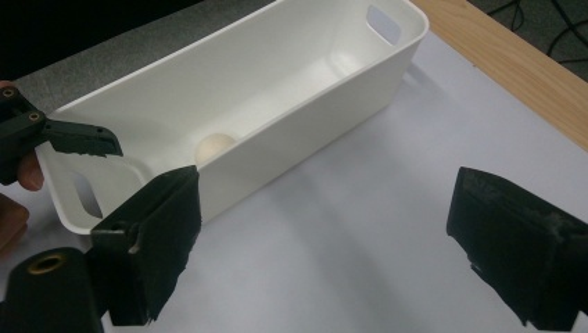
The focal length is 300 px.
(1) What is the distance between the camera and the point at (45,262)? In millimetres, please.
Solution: The point at (45,262) has a depth from the camera of 60 mm.
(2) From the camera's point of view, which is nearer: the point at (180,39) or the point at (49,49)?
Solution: In the comparison between the point at (180,39) and the point at (49,49), the closer to the camera is the point at (49,49).
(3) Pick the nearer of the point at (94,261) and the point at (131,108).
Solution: Looking at the point at (94,261) and the point at (131,108), the camera sits closer to the point at (94,261).
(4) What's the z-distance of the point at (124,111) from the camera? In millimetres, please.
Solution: The distance from the camera to the point at (124,111) is 231 mm.
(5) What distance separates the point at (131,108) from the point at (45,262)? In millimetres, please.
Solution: The 3D distance between the point at (131,108) and the point at (45,262) comes to 199 mm.
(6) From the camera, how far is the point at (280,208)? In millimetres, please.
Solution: The point at (280,208) is at a depth of 264 mm.
